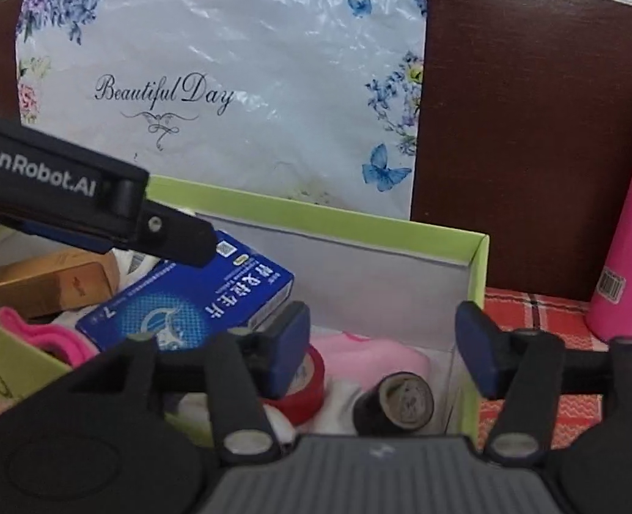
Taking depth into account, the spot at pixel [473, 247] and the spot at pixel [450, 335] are 61 millimetres apart.
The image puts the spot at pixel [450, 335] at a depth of 265 millimetres.
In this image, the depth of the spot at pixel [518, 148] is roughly 304 millimetres.
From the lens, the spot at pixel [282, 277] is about 249 millimetres away.
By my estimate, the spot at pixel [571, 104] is 276 millimetres from the camera.
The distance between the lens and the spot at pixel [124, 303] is 203 millimetres.
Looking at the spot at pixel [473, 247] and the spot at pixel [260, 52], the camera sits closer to the spot at pixel [473, 247].
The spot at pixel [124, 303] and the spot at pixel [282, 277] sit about 87 millimetres from each other.
